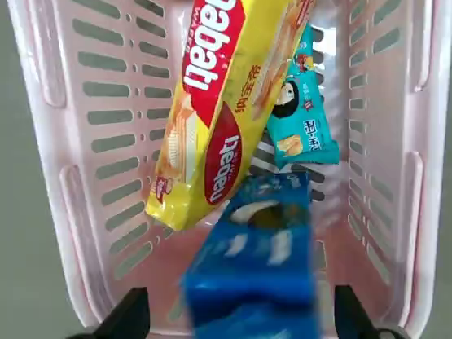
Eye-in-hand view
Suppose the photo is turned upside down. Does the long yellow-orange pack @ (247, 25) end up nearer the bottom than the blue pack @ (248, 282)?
yes
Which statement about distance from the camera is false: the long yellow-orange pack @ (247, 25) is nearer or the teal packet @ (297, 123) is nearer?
the teal packet is nearer
